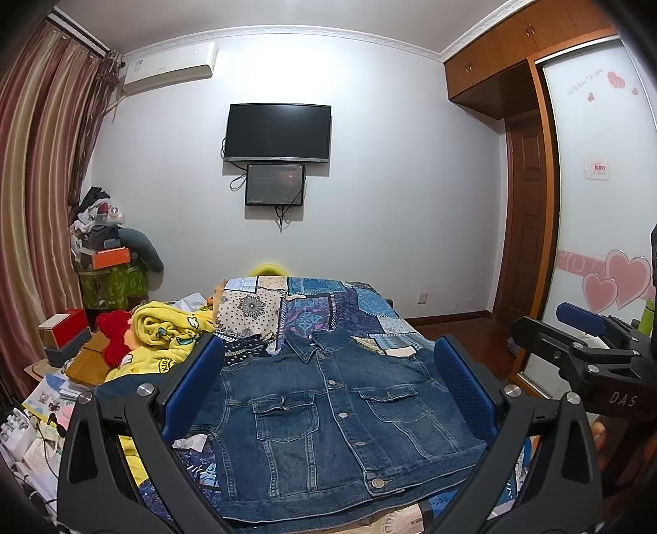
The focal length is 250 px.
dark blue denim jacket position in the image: (328, 415)
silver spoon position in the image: not visible
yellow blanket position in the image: (164, 336)
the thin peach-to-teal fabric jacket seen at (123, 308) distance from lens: no thin peach-to-teal fabric jacket visible
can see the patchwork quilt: yes
